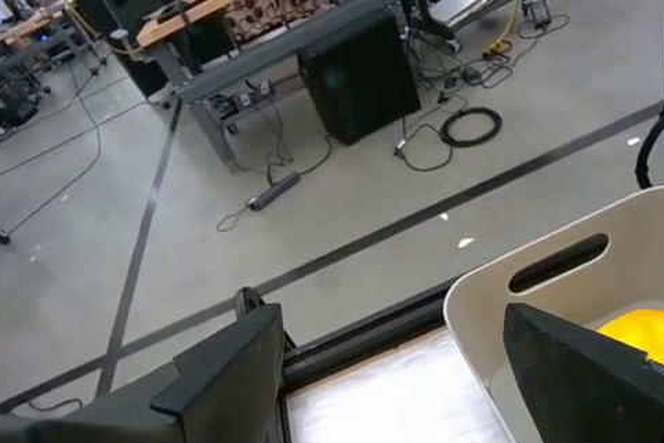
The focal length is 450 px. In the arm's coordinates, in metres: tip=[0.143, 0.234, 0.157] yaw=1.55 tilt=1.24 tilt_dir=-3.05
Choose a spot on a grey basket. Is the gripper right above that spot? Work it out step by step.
Grey basket: at (570, 276)
Going straight down, the gripper lands: below the picture
Offset right in the picture ≈ 0.077 m
Offset up in the picture ≈ 0.108 m
Picture right, in the arm's axes = (cos(yaw), sin(yaw)) = (cos(1.55), sin(1.55)) = (0.021, 1.000)
Picture up, in the arm's axes = (-sin(yaw), cos(yaw)) = (-1.000, 0.021)
Move = offset right * picture right + offset up * picture up = 0.077 * (0.021, 1.000) + 0.108 * (-1.000, 0.021) = (-0.106, 0.079) m
New position = tip + move = (0.143, 0.234) + (-0.106, 0.079) = (0.037, 0.313) m
Distance to move = sqrt((-0.106)^2 + 0.079^2) = 0.132 m
Lined up (within 0.02 m)? 0.132 >= 0.02, so no
